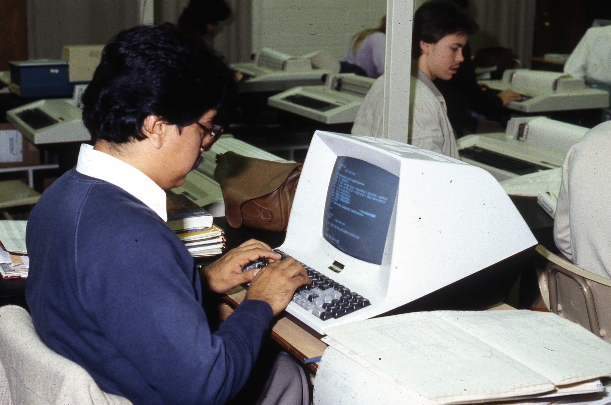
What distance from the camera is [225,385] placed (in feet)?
2.76

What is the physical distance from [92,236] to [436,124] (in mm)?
1525

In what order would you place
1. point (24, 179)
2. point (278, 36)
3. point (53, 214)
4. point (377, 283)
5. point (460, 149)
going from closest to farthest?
point (53, 214), point (377, 283), point (460, 149), point (24, 179), point (278, 36)

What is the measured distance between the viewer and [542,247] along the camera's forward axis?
1.42m

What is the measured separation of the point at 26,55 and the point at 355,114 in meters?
3.30

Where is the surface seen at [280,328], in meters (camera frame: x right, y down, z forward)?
(-0.04, 0.22, 1.08)

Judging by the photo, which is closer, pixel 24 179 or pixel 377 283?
pixel 377 283

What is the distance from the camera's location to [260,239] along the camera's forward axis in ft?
5.08

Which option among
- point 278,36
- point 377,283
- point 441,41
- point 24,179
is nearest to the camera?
point 377,283

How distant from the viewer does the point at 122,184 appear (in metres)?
0.89

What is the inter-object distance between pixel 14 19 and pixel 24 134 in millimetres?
2512

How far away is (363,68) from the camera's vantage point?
4.11 meters

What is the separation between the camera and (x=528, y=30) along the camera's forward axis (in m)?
6.97

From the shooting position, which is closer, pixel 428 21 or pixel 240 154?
pixel 240 154

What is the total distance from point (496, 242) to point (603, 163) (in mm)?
585

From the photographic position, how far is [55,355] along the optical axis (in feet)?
2.68

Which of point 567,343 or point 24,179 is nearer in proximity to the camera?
point 567,343

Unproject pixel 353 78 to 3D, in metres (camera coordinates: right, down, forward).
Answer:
(0.28, -0.72, 3.49)

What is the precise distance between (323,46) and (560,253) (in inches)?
171

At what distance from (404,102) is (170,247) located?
104 cm

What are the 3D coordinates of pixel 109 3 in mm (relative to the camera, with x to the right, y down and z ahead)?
(-1693, -1717, 5207)

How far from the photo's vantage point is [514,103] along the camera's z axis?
129 inches

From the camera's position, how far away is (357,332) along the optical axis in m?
0.91
